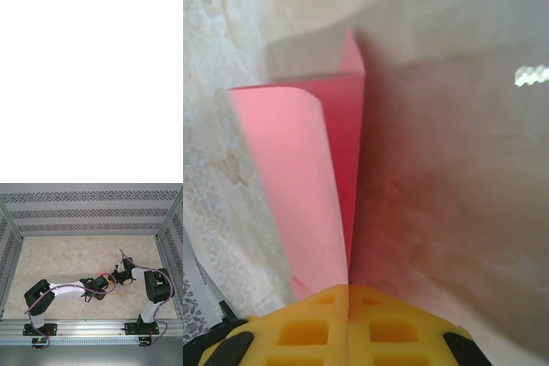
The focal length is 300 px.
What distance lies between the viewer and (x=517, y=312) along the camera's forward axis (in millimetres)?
77

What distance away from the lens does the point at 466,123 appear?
0.07 meters

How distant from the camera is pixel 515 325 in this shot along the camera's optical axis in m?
0.08

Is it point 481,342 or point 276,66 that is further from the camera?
point 276,66

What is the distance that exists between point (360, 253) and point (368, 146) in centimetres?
4.8

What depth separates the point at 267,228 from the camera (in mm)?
200

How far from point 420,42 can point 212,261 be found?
20.02 inches

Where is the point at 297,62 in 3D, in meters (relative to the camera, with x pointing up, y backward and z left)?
(0.045, -0.110, 0.026)

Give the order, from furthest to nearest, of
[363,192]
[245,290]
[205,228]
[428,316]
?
[205,228]
[245,290]
[363,192]
[428,316]

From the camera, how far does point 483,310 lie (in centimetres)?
8.5

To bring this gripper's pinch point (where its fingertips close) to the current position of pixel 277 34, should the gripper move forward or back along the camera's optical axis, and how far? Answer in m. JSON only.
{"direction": "forward", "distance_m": 0.020}

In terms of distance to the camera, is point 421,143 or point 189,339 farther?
point 189,339

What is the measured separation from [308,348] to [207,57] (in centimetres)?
17.9

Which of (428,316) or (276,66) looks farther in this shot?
(276,66)

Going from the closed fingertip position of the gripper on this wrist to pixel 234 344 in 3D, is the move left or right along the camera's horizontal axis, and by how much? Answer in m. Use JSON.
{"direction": "left", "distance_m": 0.021}

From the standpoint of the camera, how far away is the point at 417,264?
0.10m

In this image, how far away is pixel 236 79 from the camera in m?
0.15

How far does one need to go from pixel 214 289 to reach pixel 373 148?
649mm

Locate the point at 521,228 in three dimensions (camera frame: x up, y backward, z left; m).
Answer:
(-0.010, -0.069, -0.035)

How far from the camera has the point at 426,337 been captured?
0.06 metres

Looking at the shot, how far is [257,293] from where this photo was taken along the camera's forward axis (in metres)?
0.30

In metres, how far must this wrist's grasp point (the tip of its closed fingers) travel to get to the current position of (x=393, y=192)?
0.04

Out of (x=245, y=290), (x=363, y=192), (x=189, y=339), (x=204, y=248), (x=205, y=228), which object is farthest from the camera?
(x=189, y=339)

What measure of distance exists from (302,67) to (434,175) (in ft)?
0.21

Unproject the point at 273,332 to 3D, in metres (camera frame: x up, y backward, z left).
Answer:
(-0.032, -0.062, 0.020)

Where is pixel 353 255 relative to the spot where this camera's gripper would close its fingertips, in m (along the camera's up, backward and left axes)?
(0.005, -0.034, 0.001)
